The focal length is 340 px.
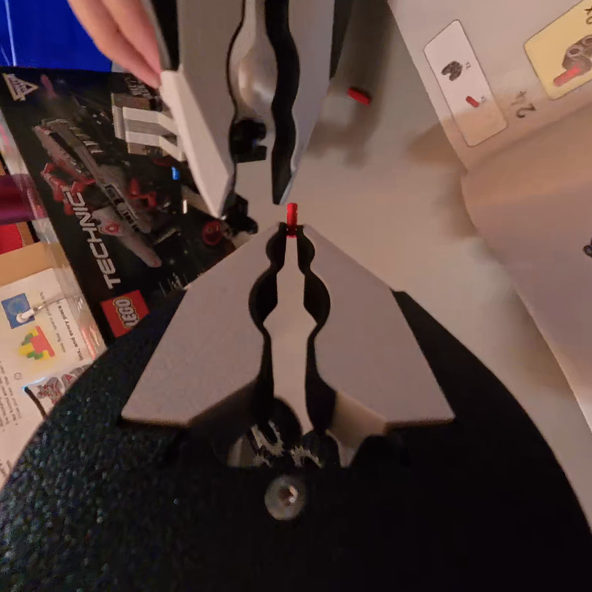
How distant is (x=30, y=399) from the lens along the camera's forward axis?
35.5 centimetres

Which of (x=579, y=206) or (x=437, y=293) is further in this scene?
(x=437, y=293)

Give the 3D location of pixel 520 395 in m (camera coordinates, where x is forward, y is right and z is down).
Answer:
(0.192, 0.121, 0.051)

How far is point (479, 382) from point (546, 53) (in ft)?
0.446

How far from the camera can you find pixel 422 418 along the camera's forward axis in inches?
2.67

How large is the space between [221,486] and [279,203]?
5.73 inches

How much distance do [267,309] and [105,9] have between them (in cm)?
14.9

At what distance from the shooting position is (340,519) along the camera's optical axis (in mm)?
51

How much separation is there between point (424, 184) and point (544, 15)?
8.0cm

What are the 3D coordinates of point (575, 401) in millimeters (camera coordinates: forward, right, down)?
(174, 135, 49)

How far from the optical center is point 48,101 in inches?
10.96

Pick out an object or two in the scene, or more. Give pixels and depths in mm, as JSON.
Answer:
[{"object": "loose red pin", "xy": [358, 94], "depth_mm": 185}, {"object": "open instruction booklet", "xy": [541, 85], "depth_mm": 129}, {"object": "small red pin", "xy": [291, 216], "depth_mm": 147}]

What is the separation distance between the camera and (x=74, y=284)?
26.5 centimetres

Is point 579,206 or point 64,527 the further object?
point 579,206

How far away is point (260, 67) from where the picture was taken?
0.162 metres

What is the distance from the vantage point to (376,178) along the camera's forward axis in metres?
0.202

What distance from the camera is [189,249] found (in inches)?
12.25
